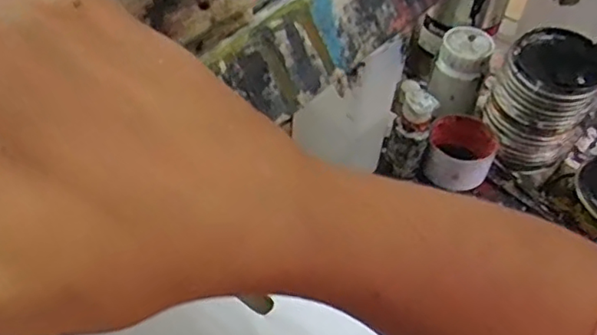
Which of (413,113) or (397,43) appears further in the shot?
(413,113)

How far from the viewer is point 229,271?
0.532 feet

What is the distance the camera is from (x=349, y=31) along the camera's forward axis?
0.835 ft

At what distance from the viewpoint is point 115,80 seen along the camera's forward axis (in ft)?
0.54

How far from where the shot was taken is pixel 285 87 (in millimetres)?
233

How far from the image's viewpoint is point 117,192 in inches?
5.87

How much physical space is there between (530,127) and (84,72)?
1.984ft

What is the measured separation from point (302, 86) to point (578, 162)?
63.5 cm

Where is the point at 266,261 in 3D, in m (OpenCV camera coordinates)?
(-0.009, 0.028, 0.168)

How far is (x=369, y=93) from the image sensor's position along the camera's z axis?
58.3 centimetres

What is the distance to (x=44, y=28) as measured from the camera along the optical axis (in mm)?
158

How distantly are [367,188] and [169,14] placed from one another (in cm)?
9.6

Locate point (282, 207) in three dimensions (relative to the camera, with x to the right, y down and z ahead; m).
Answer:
(-0.005, 0.012, 0.171)

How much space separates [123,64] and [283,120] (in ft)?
0.26

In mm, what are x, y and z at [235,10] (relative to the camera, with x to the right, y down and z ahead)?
(-26, -62, 246)

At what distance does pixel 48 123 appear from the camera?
146 mm

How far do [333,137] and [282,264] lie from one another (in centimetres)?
46.4

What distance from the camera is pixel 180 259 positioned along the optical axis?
6.07 inches

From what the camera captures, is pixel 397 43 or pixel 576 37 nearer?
pixel 397 43
